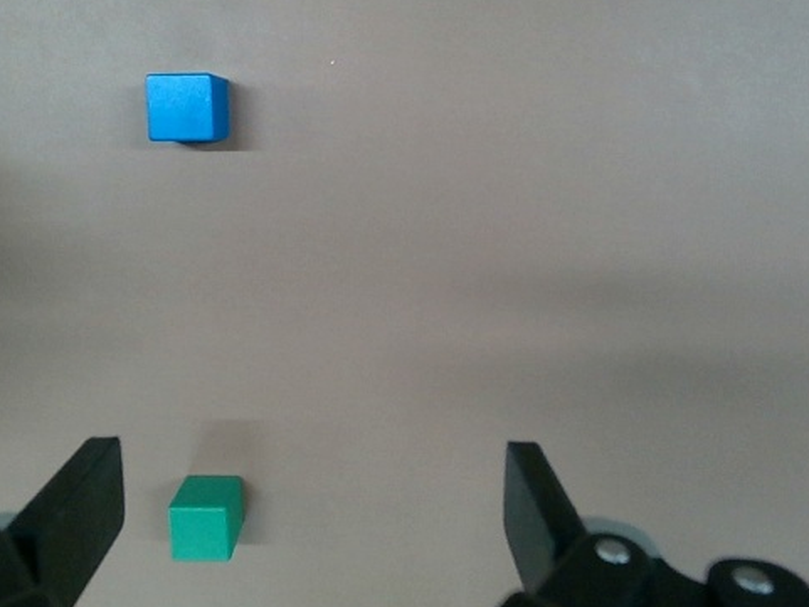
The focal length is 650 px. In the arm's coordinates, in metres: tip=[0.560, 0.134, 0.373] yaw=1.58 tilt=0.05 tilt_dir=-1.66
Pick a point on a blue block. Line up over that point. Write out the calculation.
Blue block: pixel (185, 101)
Where the gripper would land: (369, 242)
Gap right in the image ≈ -0.131 m
Gap up in the image ≈ 0.114 m
Image right, in the arm's axes = (cos(yaw), sin(yaw)) = (cos(1.58), sin(1.58)) = (-0.009, 1.000)
Image up, in the arm's axes = (-sin(yaw), cos(yaw)) = (-1.000, -0.009)
Move = gap right × image right + gap up × image up = -0.131 × (-0.009, 1.000) + 0.114 × (-1.000, -0.009) = (-0.113, -0.132) m
New position = tip + move = (0.560, 0.134) + (-0.113, -0.132) = (0.447, 0.002) m
Distance to move = √((-0.113)² + (-0.132)²) = 0.174 m
Lined up to begin with (within 0.02 m)? 0.174 ≥ 0.02, so no
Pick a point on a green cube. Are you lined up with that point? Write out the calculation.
Green cube: pixel (209, 503)
Where the gripper would land: (369, 242)
Gap right in the image ≈ -0.134 m
Gap up in the image ≈ -0.212 m
Image right, in the arm's axes = (cos(yaw), sin(yaw)) = (cos(1.58), sin(1.58)) = (-0.009, 1.000)
Image up, in the arm's axes = (-sin(yaw), cos(yaw)) = (-1.000, -0.009)
Move = gap right × image right + gap up × image up = -0.134 × (-0.009, 1.000) + (-0.212) × (-1.000, -0.009) = (0.213, -0.132) m
New position = tip + move = (0.560, 0.134) + (0.213, -0.132) = (0.773, 0.002) m
Distance to move = √(0.213² + (-0.132)²) = 0.251 m
Lined up (within 0.02 m)? 0.251 ≥ 0.02, so no
